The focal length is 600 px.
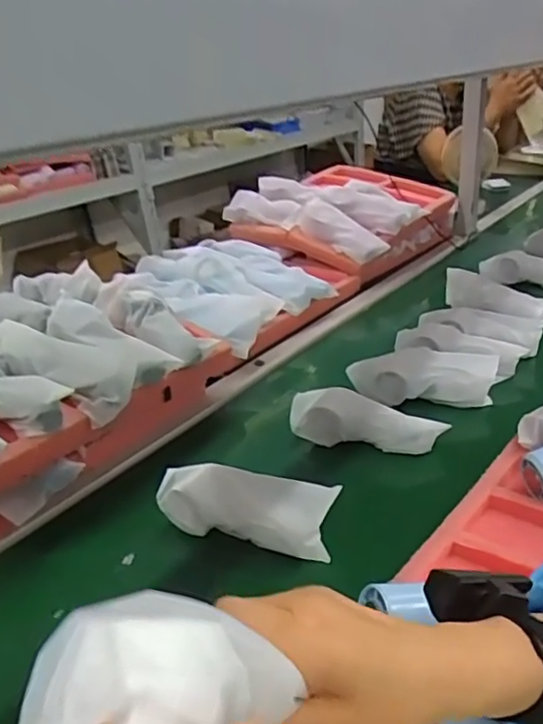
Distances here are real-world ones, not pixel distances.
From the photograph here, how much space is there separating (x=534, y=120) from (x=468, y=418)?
4.728 feet

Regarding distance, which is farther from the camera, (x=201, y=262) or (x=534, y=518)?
(x=201, y=262)

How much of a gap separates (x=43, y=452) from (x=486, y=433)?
0.548 meters

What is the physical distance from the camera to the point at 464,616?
0.329 m

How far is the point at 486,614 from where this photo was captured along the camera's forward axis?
12.73 inches

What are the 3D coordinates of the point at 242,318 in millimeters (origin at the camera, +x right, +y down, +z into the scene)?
(-38, -60, 996)

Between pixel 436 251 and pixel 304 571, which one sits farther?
pixel 436 251

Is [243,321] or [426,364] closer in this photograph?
[426,364]

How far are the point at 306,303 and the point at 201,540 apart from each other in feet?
1.739

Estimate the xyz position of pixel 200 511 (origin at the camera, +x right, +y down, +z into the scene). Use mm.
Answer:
(-69, 153, 609)

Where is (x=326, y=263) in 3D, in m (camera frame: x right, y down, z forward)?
(0.117, -0.183, 1.237)

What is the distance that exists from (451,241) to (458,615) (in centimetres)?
121.0

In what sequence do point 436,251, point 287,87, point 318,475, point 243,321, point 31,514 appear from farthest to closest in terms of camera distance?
point 436,251 → point 243,321 → point 318,475 → point 31,514 → point 287,87

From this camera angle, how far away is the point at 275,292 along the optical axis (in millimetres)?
1055

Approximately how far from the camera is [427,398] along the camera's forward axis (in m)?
0.813

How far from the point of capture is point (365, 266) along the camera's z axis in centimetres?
118.8

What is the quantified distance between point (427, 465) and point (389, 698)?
0.519 m

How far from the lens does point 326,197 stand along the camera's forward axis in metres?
1.279

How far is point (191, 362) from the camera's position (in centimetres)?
79.3

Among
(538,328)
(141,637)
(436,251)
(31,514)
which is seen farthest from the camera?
(436,251)

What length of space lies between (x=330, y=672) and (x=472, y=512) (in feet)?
1.196

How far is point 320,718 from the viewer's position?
0.242 metres

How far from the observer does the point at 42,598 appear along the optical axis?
0.591 m
